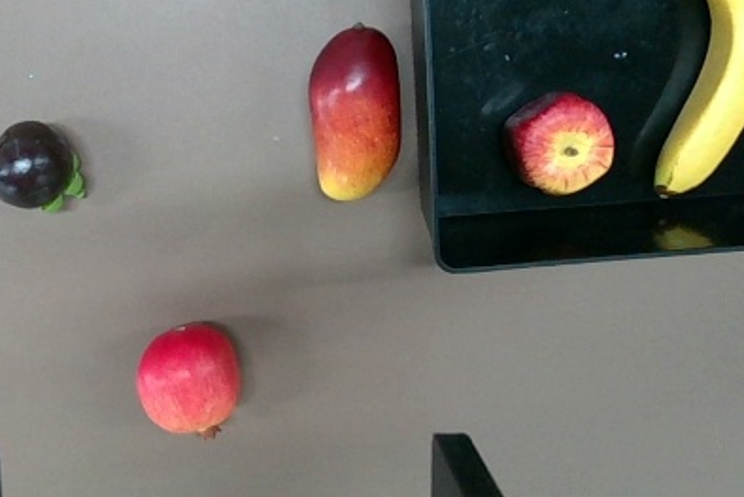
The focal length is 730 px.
**Question:** Fingertips to the apple @ x=559, y=135, what's the distance? (in centimetres) Tell me briefly.
**Answer:** 38.6 centimeters from the fingertips.

